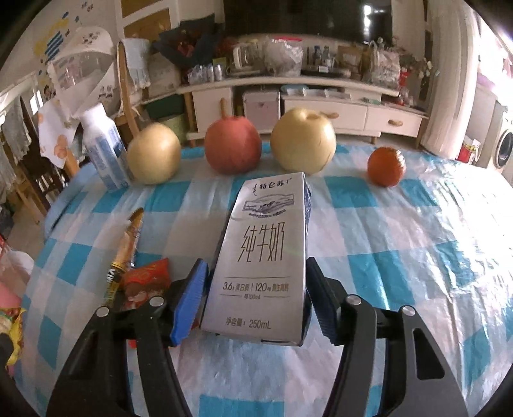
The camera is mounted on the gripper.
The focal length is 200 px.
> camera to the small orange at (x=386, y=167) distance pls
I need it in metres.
0.195
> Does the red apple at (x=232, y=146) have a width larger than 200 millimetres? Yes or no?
No.
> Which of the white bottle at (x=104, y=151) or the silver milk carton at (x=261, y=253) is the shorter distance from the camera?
silver milk carton
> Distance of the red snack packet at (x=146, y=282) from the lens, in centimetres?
12.1
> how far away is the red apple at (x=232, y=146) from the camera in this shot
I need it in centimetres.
21.1
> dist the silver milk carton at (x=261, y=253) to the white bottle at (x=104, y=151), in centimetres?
25.3
